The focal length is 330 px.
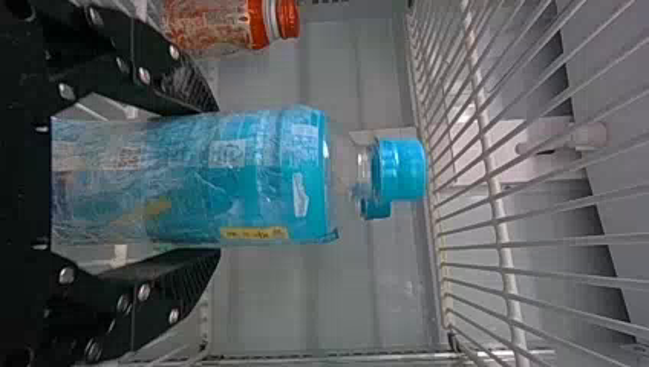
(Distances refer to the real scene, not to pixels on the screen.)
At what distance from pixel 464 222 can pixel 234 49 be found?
0.33 meters

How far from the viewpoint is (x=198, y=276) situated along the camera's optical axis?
0.478 ft

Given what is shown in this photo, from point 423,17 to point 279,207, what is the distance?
37.5 centimetres

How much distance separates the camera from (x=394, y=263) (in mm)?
417

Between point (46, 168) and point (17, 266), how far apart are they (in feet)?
0.08

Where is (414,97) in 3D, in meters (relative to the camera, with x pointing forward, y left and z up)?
(0.453, -0.115, 0.116)

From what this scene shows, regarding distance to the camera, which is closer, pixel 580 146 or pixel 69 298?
pixel 69 298

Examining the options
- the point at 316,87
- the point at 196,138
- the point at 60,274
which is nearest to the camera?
the point at 60,274

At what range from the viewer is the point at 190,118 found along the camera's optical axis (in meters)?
0.15

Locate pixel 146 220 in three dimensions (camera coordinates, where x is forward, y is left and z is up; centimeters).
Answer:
(13.8, 7.6, -1.6)

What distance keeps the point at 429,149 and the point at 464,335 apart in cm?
21.0

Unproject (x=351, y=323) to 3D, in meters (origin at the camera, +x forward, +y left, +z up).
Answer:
(0.404, -0.026, -0.173)

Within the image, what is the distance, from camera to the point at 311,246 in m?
0.42

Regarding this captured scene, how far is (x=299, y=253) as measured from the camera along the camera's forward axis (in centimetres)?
42.4

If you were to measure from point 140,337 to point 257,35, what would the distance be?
0.946 ft

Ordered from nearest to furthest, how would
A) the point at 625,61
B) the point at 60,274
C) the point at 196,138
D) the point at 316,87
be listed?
1. the point at 60,274
2. the point at 196,138
3. the point at 625,61
4. the point at 316,87

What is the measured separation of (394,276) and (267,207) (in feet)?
1.05

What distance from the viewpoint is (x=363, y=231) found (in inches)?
16.76

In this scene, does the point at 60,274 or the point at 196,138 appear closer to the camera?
the point at 60,274

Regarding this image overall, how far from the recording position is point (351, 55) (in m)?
0.47

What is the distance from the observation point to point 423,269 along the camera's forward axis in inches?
16.27

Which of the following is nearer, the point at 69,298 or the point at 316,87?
the point at 69,298

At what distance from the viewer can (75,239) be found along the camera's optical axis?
0.15 metres
